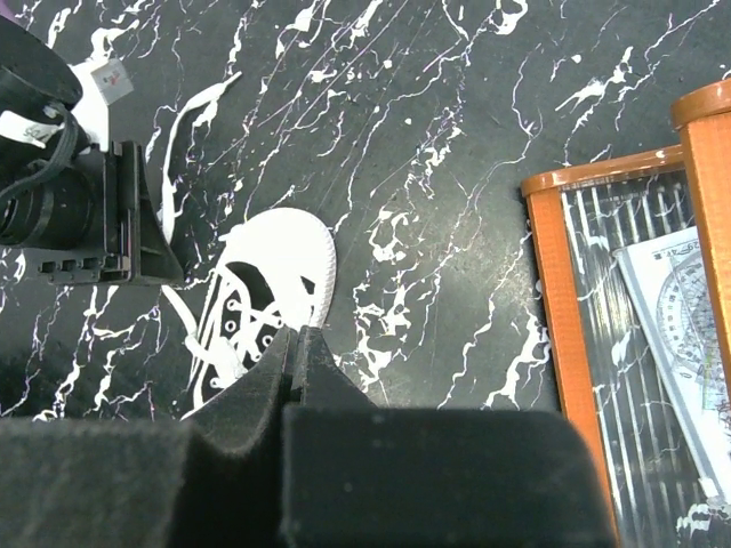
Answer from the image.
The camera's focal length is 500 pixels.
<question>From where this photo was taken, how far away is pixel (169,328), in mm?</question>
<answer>Depth: 416mm.</answer>
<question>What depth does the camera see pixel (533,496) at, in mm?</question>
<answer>Maybe 31mm.</answer>
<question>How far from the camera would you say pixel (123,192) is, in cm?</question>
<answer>Looks like 33cm.</answer>
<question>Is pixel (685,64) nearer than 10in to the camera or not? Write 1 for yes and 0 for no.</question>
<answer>0</answer>
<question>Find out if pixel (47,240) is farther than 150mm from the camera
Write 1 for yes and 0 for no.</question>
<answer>1</answer>
